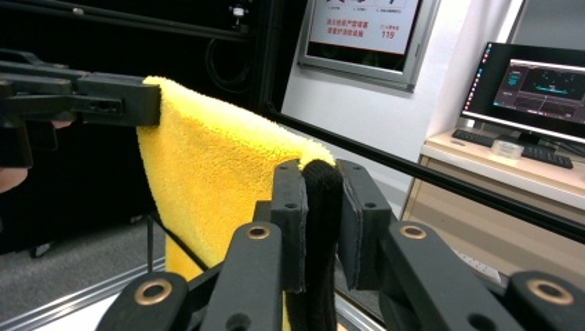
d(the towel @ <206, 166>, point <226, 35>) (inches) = 48.7
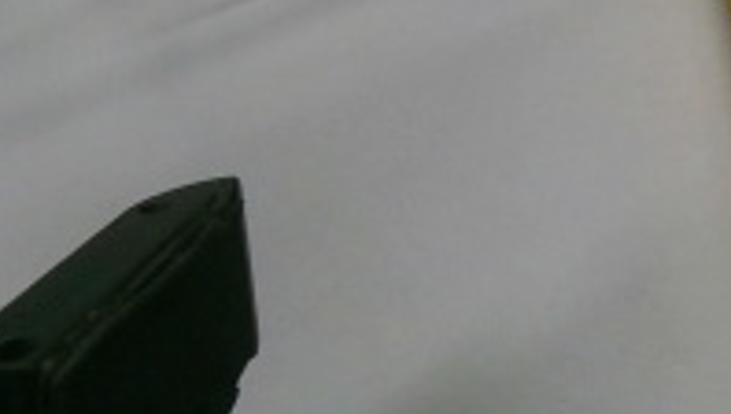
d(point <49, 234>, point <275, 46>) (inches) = 2.4
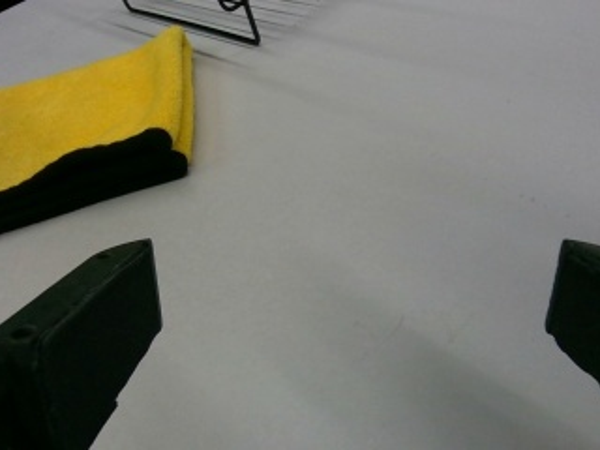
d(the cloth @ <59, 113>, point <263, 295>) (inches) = 8.5
